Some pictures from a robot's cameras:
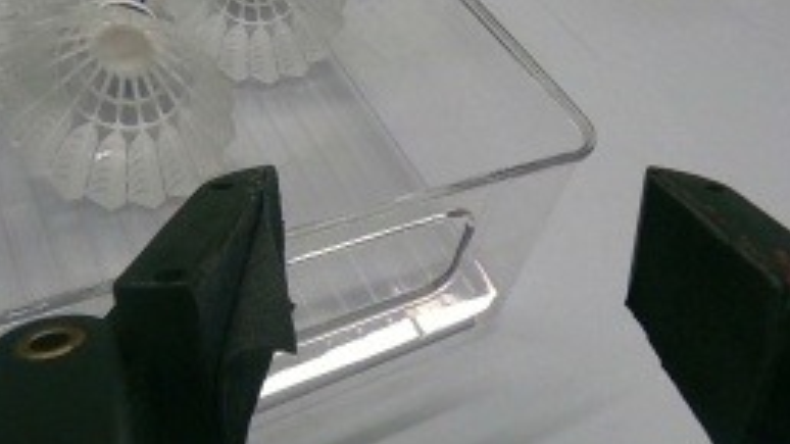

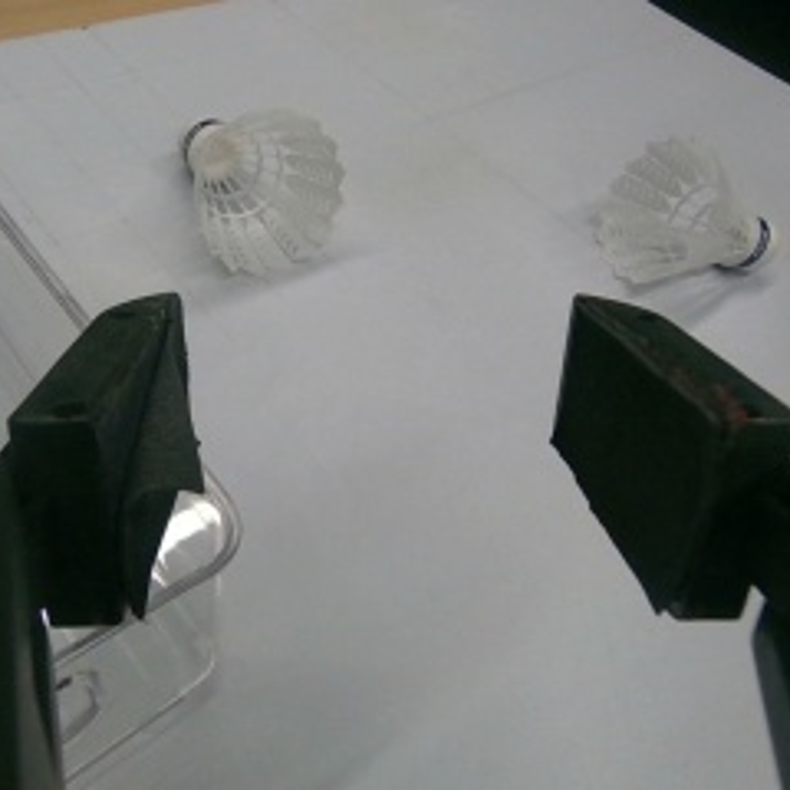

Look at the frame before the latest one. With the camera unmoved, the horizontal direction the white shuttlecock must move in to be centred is right.
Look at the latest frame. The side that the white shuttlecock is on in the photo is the left.
